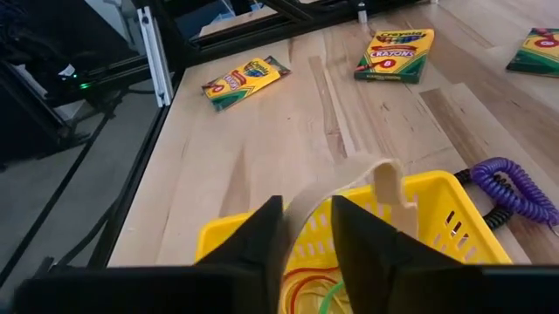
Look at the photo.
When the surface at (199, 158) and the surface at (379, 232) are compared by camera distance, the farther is the surface at (199, 158).
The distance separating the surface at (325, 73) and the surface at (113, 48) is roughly 45.2 cm.
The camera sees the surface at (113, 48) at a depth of 55.6 cm.
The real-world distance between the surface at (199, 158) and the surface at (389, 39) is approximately 27.6 cm.
